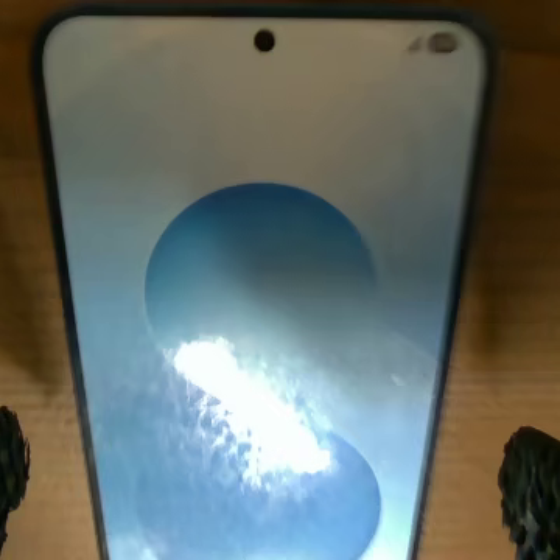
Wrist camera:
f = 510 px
### Give me the range from the camera to the phone at column 263, row 131. Tell me briefly.
I'd estimate 91 millimeters.

### is it lined up with the phone at column 263, row 131 within 25 millimeters or not
(yes/no)
no

